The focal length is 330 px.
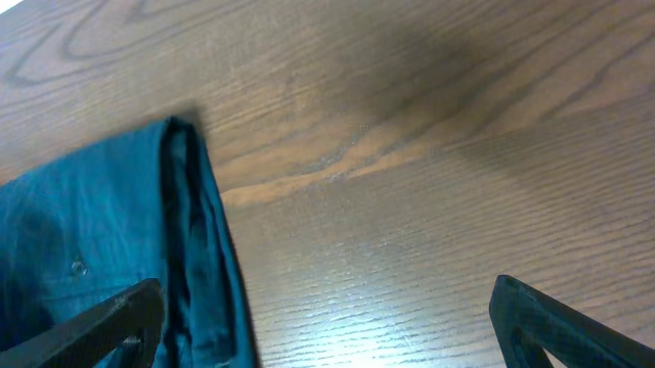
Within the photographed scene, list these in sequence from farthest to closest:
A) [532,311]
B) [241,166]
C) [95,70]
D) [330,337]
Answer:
[95,70] > [241,166] > [330,337] > [532,311]

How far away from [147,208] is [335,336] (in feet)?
0.647

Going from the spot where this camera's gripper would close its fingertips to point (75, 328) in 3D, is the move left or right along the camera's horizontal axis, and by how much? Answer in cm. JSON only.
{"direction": "left", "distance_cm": 4.9}

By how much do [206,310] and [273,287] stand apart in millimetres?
67

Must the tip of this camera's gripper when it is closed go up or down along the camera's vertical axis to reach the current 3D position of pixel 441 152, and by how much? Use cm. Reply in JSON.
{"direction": "up", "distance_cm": 5.7}

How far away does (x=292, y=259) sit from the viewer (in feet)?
0.891

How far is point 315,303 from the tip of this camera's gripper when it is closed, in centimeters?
17.7

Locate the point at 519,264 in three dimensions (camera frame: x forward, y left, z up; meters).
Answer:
(0.222, -0.131, -0.055)

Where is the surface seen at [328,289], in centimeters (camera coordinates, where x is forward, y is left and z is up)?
(25.9, -0.3, -8.4)

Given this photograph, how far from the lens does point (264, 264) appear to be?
0.278m

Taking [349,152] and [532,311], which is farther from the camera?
[349,152]

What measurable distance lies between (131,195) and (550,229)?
0.337m

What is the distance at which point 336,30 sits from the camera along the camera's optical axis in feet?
0.935

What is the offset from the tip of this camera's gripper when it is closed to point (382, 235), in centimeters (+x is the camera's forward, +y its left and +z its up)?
(15.7, -4.4, -0.5)

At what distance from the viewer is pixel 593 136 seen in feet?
0.715

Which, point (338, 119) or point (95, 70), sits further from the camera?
point (95, 70)

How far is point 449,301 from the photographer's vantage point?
0.762ft

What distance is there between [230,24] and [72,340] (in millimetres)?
320

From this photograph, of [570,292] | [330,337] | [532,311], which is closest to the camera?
[532,311]

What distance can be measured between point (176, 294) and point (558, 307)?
29.7 centimetres

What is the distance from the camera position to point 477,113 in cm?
24.2

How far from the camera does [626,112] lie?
8.42 inches

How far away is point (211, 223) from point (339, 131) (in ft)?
0.460

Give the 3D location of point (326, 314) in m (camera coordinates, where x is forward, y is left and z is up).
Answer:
(0.257, -0.002, -0.102)

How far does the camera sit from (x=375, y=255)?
0.252m

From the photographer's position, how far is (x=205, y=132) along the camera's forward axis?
31.4cm

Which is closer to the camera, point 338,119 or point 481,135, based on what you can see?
point 481,135
